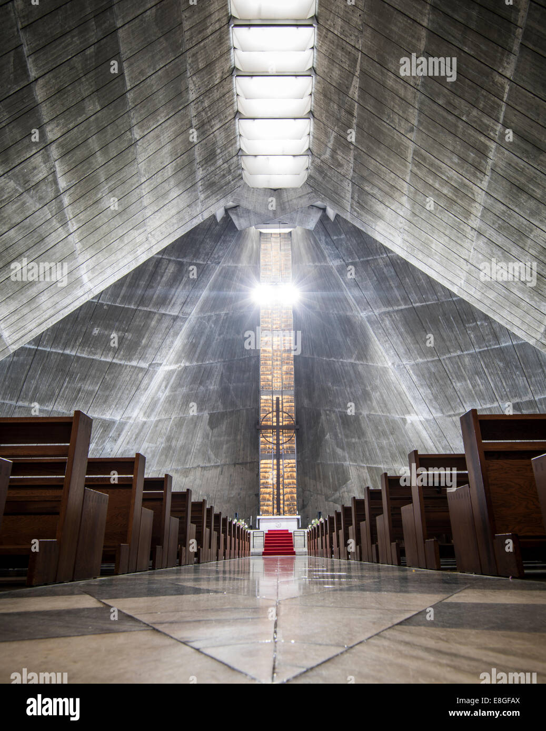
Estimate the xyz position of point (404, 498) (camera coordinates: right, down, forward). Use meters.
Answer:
(1.46, 1.48, 5.80)

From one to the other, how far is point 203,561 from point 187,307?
265 inches

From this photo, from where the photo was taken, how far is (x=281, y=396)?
58.1 feet

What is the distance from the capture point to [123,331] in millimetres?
11070

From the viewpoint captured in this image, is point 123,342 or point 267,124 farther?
point 123,342

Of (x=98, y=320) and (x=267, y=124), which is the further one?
(x=98, y=320)

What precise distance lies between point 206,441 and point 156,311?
6130 mm

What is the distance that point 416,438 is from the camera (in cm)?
1372

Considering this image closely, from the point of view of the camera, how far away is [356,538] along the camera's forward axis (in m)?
7.05

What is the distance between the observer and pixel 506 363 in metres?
9.74

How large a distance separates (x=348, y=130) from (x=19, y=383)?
7.48 metres

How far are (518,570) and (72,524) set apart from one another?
250 cm

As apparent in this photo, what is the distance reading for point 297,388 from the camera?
58.5 feet

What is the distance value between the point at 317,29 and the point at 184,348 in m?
8.99

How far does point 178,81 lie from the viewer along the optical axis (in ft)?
21.3

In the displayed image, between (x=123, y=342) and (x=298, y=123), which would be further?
(x=123, y=342)

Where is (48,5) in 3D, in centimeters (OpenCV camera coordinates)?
(-204, -328, 474)

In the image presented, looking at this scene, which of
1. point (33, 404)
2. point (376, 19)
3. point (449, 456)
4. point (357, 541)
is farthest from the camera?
point (33, 404)

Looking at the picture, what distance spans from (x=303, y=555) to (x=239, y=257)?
341 inches

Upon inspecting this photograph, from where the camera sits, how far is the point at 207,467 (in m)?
16.7

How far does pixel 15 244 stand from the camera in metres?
6.09

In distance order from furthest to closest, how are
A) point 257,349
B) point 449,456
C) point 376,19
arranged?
point 257,349 → point 376,19 → point 449,456

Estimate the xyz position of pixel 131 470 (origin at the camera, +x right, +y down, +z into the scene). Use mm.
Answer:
(-1305, 972, 4805)
